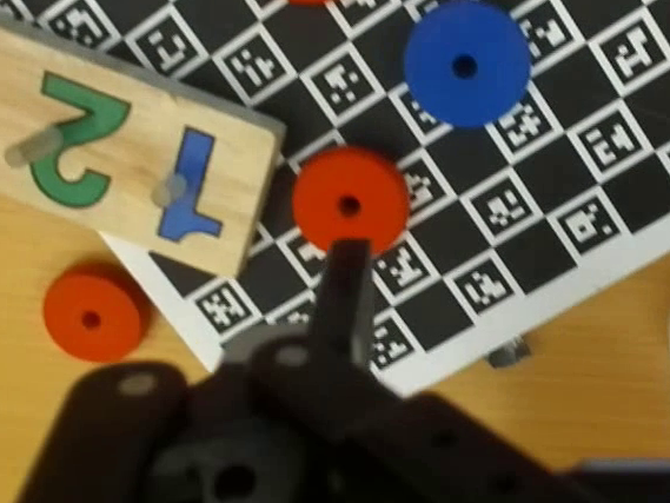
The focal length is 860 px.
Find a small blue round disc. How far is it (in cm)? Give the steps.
Location: (469, 47)
Edge pixels: (467, 0), (467, 127)
Apparent size = 127 - 0 = 127 px
True size ≈ 3.7 cm
Distance = focal length · true size / apparent size = 860 · 3.7 / 127 = 25.1 cm
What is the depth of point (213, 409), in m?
0.111
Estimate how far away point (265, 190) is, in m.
0.270
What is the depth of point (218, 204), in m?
0.269
